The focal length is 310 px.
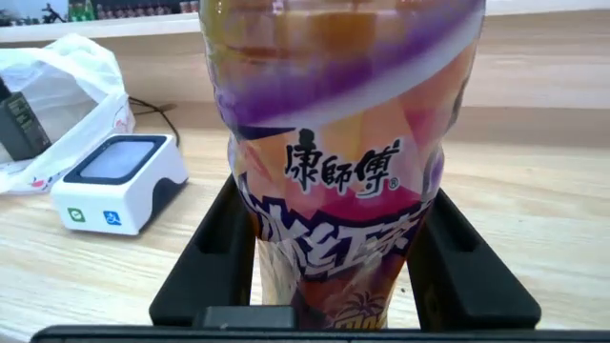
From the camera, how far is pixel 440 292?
7.8cm

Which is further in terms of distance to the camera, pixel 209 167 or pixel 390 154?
pixel 209 167

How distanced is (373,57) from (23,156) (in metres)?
0.651

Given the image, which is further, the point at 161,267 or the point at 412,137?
the point at 161,267

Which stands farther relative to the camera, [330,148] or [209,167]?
[209,167]

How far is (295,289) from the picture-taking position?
0.312ft

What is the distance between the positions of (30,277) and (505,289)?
0.398 metres

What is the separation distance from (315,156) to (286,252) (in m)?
0.033

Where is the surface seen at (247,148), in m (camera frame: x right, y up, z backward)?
(-0.013, 0.005, -0.072)

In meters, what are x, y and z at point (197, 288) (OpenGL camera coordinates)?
(-0.024, -0.027, -0.072)

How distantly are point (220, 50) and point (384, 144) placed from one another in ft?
0.124

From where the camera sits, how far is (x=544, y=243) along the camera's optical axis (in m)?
0.285

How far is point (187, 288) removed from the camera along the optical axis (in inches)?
2.82

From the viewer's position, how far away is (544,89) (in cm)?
47.8

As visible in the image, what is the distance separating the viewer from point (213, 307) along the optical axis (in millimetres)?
65

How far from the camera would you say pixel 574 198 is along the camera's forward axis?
0.327 m

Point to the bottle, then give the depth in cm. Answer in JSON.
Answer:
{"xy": [343, 162], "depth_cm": 6.7}

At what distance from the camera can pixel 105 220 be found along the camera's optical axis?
1.073ft
